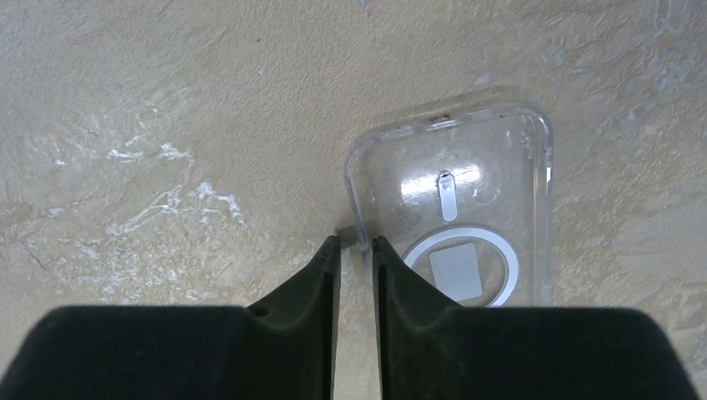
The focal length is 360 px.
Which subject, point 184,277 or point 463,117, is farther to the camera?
point 184,277

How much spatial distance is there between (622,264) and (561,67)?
0.104 metres

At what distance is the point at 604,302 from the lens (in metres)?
0.182

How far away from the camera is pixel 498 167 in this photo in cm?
14.4

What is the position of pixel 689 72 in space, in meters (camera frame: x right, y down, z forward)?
(0.122, -0.049, 0.133)

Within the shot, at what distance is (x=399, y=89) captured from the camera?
0.420 ft

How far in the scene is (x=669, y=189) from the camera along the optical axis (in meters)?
0.155

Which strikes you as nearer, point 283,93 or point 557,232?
point 283,93

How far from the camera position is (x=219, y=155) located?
0.134 meters

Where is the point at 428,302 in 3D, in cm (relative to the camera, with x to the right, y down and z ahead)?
(1.5, 2.1, 8.0)

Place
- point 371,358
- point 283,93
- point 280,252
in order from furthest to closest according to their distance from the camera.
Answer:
point 371,358
point 280,252
point 283,93

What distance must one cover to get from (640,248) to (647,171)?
4.1cm

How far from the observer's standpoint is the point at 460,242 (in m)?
0.159

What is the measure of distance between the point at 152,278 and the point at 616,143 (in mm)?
201

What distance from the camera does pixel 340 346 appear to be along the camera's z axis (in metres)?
0.182

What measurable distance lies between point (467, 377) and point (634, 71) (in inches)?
5.87

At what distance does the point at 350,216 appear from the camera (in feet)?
0.489

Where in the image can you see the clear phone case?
(450,217)
